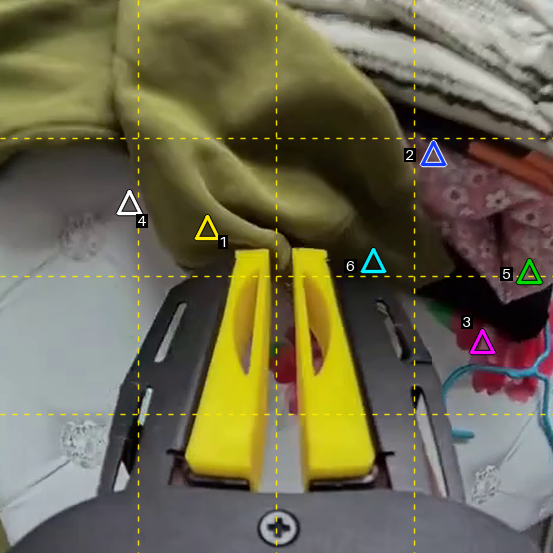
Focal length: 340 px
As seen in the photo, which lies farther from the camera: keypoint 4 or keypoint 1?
Keypoint 4.
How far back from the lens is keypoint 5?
About 7.5 inches.
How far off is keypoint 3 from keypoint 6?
About 5.5 inches.
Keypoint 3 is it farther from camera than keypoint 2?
Yep.
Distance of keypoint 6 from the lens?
About 8.0 inches.
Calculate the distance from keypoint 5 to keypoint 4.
About 10.7 inches.
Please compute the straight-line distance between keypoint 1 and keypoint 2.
About 5.2 inches.
